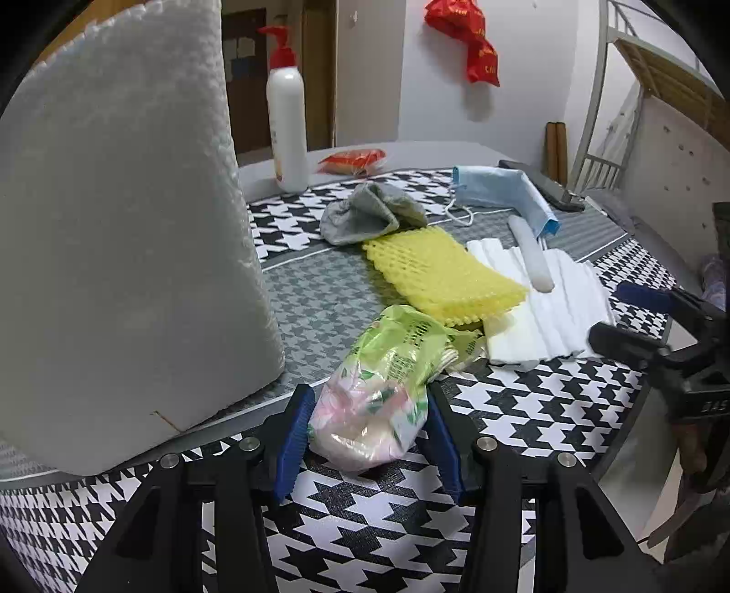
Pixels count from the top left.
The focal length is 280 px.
How far away from the viewer does the point at (551, 430) sit (mm)? Format: JSON
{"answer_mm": 119}
Is the point at (217, 211) nearer the camera than the point at (373, 122) is? Format: JSON
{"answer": true}
3000 millimeters — is the point at (360, 124) closer than that to the camera? Format: JSON
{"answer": true}
depth of the point at (437, 407)
(in mm) Format: JSON
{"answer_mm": 100}
Tell me if the point at (303, 522) is nearer to the camera than 200 millimeters. Format: JSON
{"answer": true}
